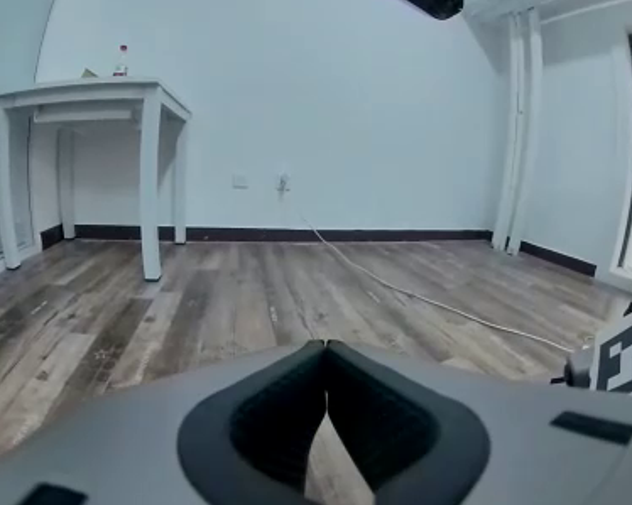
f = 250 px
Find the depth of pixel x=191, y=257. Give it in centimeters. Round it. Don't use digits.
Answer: one hundred twenty centimetres
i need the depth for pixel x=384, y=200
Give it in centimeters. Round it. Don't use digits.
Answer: one hundred seventy-one centimetres
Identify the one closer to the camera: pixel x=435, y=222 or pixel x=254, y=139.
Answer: pixel x=254, y=139
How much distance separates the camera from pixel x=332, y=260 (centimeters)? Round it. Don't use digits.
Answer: one hundred thirty-four centimetres
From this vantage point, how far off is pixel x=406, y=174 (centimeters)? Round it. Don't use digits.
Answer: one hundred seventy centimetres
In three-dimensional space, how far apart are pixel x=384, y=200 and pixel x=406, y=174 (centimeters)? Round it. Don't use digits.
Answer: twenty-five centimetres
